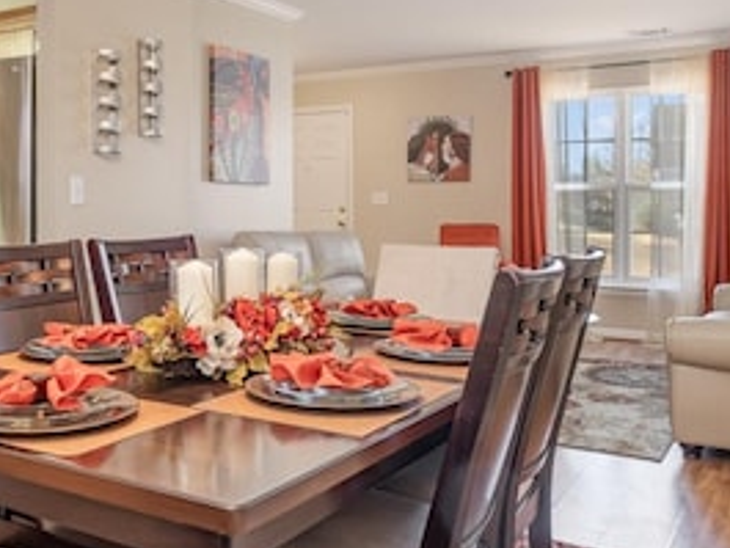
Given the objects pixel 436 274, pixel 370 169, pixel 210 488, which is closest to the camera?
pixel 210 488

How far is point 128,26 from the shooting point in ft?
12.6

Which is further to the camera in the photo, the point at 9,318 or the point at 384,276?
the point at 384,276

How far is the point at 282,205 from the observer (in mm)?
5899

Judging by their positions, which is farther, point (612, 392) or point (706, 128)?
point (706, 128)

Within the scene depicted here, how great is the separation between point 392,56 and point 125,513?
6.91 meters

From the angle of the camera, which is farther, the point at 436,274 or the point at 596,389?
the point at 596,389

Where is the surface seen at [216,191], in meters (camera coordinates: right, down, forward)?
(-0.93, -0.51, 5.14)

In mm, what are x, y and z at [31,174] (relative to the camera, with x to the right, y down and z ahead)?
(-1480, -439, 3568)

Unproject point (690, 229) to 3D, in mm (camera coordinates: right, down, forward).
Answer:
(2459, -365, 7069)

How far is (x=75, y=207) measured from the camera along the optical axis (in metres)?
3.60

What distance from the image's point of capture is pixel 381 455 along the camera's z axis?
54.0 inches

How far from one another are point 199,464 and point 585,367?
5.21 metres

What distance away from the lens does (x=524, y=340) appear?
1.51m

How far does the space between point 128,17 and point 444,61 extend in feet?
14.7

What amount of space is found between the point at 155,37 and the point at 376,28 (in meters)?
2.76

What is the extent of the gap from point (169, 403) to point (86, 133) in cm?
243

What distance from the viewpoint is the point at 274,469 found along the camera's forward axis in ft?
3.91

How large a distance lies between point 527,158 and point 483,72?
0.90 m

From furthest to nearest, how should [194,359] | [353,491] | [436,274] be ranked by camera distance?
[436,274], [194,359], [353,491]

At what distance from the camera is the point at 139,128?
389 cm

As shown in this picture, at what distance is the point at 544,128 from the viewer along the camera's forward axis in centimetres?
752

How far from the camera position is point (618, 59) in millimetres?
7273
